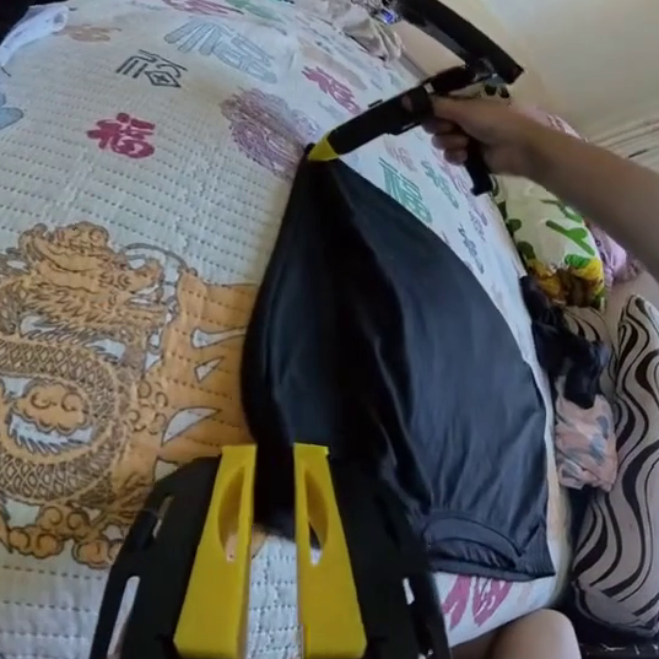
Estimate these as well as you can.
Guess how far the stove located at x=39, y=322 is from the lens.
No stove in view, so I can't say.
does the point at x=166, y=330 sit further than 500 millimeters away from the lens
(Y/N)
N
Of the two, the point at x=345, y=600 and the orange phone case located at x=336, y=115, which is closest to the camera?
No orange phone case in view, so I can't say.
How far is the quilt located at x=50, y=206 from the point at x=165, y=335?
116 millimeters
